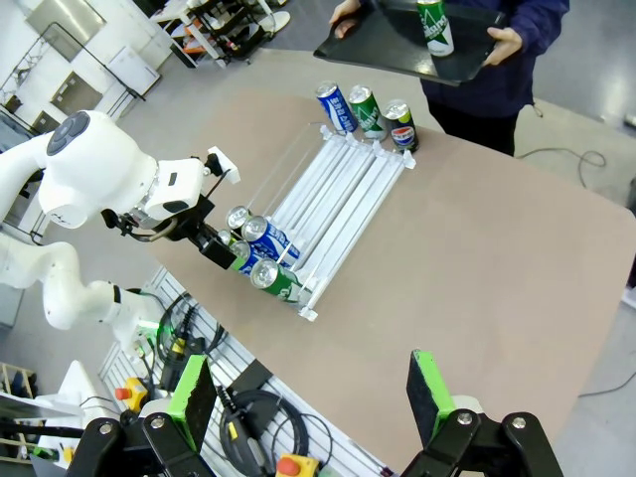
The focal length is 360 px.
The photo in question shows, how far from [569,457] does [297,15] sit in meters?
3.70

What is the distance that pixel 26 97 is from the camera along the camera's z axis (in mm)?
2773

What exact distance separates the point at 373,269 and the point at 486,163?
0.30m

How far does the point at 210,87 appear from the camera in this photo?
9.613ft

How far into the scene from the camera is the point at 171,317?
101.3cm

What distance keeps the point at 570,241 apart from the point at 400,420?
41.7 centimetres

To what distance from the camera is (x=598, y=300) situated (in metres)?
0.46

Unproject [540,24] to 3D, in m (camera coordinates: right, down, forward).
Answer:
(0.396, -0.403, 0.469)

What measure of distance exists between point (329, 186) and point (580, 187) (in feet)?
1.69

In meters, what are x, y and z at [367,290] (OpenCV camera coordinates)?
(0.086, 0.075, 0.645)

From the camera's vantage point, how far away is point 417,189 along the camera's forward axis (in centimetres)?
68.0

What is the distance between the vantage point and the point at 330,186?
76.6 centimetres

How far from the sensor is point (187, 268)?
86.3cm

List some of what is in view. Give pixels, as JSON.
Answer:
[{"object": "black tray", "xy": [388, 55]}]

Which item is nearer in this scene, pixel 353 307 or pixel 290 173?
pixel 353 307

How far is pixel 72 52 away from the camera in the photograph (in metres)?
2.92

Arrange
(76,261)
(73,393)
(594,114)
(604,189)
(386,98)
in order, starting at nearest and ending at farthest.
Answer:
(76,261) < (73,393) < (604,189) < (594,114) < (386,98)

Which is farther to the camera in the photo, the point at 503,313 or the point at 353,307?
the point at 353,307
